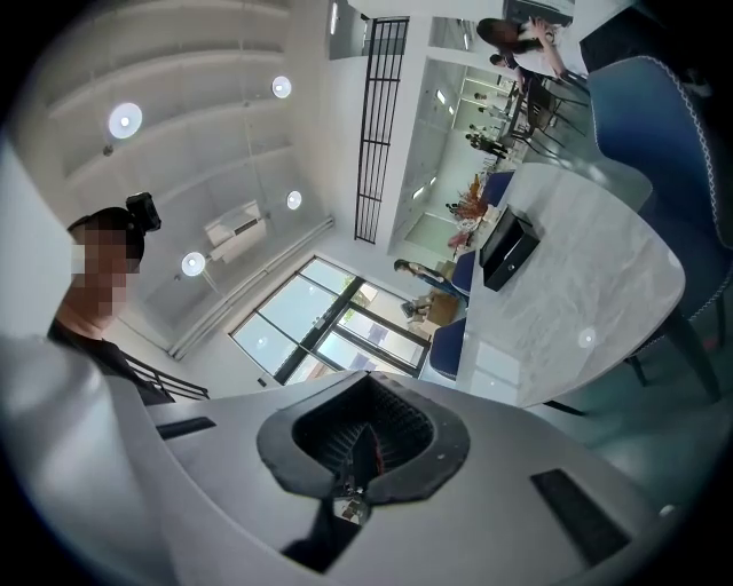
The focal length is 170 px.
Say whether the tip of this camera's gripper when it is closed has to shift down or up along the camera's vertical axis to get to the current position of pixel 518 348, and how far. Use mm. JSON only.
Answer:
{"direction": "down", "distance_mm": 84}

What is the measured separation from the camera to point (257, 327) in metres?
3.902

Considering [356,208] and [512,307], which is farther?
[356,208]

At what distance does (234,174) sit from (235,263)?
215.3cm

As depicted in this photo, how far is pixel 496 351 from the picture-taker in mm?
389

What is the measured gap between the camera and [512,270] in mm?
461

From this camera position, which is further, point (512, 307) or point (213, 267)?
point (213, 267)

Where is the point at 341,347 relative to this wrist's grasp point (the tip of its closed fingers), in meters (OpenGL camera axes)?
(-0.640, -1.347, -3.814)

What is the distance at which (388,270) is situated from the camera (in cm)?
505.9

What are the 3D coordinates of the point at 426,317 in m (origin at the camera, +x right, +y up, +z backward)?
(1.215, -0.634, -3.555)

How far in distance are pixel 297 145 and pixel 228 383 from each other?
628.9cm

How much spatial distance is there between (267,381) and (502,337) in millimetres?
4130

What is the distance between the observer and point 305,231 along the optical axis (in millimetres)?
5175

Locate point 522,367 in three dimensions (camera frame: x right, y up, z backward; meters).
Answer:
(0.311, -0.163, -0.265)

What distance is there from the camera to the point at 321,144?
3729 millimetres

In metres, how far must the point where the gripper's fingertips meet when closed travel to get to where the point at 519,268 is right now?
0.593

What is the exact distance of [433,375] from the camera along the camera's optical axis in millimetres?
3227

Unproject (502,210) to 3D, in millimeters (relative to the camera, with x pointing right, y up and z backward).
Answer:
(746, 438, -787)

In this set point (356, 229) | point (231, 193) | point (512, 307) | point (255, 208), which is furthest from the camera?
point (356, 229)

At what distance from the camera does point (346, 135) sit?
11.070ft

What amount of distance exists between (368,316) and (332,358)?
1.364m

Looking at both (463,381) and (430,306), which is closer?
(463,381)

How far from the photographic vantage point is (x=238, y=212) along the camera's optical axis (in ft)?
11.027

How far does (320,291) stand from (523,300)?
4.691 meters

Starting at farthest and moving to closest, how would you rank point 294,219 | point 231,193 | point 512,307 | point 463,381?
point 294,219 > point 231,193 > point 463,381 > point 512,307

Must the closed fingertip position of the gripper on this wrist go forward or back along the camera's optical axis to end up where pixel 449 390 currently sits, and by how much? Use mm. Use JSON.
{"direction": "back", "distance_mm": 26}

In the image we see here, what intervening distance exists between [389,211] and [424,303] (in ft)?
8.955
